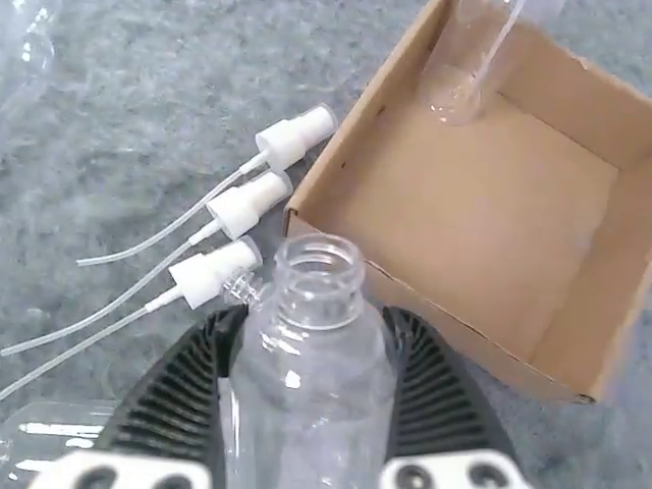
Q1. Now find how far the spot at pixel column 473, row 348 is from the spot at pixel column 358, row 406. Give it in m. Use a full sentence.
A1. The actual distance between the spot at pixel column 358, row 406 and the spot at pixel column 473, row 348 is close to 0.162 meters.

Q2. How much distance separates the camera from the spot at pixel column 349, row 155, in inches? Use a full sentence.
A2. The spot at pixel column 349, row 155 sits 12.8 inches from the camera.

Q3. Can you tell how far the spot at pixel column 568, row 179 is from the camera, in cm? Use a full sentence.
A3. The spot at pixel column 568, row 179 has a depth from the camera of 35.6 centimeters.

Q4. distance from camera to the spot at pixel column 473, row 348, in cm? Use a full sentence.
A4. From where the picture was taken, the spot at pixel column 473, row 348 is about 26.7 centimeters away.

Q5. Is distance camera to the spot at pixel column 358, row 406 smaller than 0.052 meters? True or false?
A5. False.

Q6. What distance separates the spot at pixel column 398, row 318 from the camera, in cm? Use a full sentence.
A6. The camera is separated from the spot at pixel column 398, row 318 by 12.3 centimeters.

